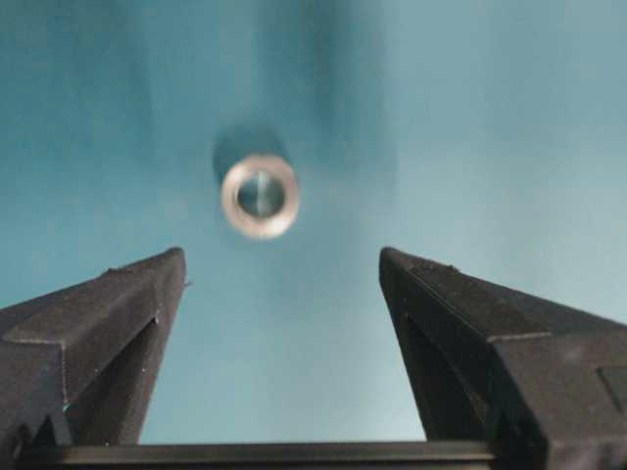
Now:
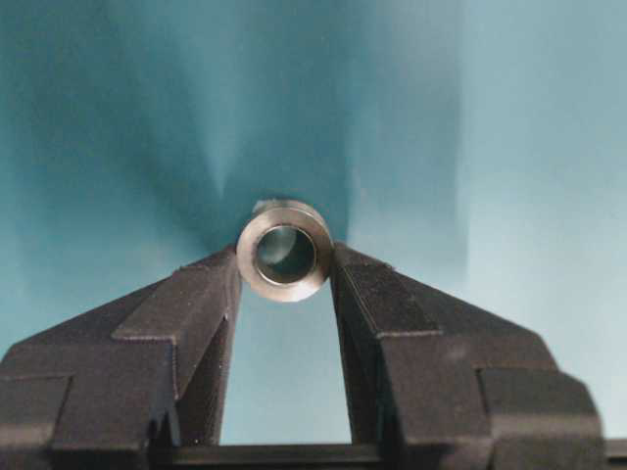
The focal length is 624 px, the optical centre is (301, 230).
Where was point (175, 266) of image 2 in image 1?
[174, 211]
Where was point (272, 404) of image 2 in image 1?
[254, 327]
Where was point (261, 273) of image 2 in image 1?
[241, 210]
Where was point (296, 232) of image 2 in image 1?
[271, 182]
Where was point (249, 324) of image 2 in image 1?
[234, 259]
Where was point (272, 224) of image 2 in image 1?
[251, 172]
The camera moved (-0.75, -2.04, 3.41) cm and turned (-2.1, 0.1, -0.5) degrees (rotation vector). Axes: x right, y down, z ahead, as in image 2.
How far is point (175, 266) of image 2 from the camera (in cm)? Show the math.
In image 1: (174, 211)
Lens distortion: small
Without the rotation = (174, 211) rotated by (2.1, -0.1, 0.5) degrees = (173, 187)
Disparity in y = 187 - 266 = -79 px
Pixels from centre = 187 - 230 = -43 px
Depth = (focal length * move down - pixels from centre * move ahead) / disparity = (624 * (-2.04) - (-43) * 3.41) / (-79) = (-1272.96 - (-146.63)) / (-79) = -1126.33 / (-79) = 14.3 cm
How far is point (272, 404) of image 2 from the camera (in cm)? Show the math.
In image 1: (254, 327)
Lens distortion: small
Without the rotation = (254, 327) rotated by (2.1, -0.1, 0.5) degrees = (252, 303)
Disparity in y = 303 - 404 = -101 px
Pixels from centre = 303 - 230 = 73 px
Depth = (focal length * move down - pixels from centre * move ahead) / disparity = (624 * (-2.04) - 73 * 3.41) / (-101) = (-1272.96 - 248.93) / (-101) = -1521.89 / (-101) = 15.1 cm
